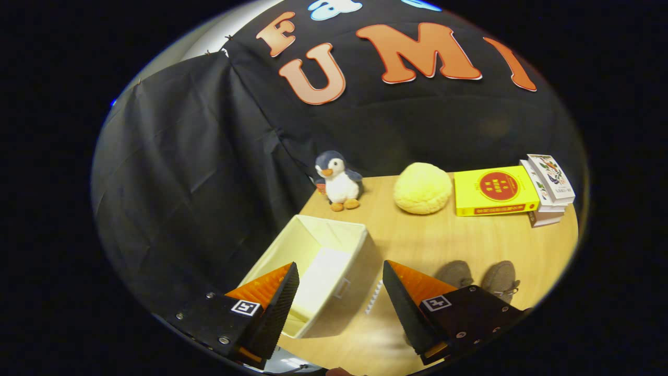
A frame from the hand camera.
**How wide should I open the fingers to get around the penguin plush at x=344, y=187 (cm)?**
Roughly 12 centimetres

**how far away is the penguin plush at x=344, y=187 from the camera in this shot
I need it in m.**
Roughly 0.55 metres

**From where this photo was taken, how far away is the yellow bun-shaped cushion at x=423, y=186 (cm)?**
Roughly 39 centimetres

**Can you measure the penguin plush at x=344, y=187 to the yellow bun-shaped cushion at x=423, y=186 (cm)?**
Roughly 25 centimetres

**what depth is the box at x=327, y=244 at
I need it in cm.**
Roughly 43 centimetres

